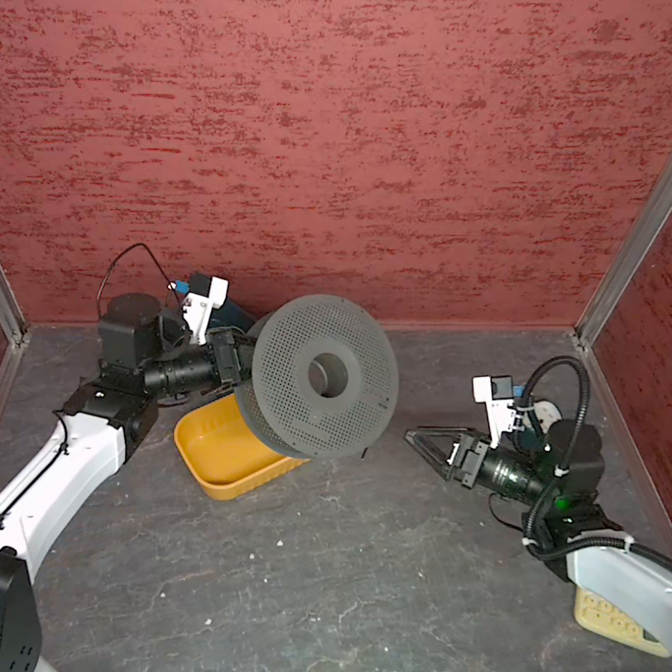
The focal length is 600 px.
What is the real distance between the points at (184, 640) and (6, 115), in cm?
83.5
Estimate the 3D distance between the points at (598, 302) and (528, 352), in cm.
16.5
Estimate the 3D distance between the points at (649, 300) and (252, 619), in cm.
89.4
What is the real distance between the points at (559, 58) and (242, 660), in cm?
96.2
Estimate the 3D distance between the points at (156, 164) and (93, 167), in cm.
10.7
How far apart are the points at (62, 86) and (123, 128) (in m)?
0.102
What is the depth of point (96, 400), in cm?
62.9
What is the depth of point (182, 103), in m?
0.902
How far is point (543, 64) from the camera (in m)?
0.858
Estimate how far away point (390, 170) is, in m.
0.985
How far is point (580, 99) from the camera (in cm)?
89.8
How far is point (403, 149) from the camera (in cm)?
95.4
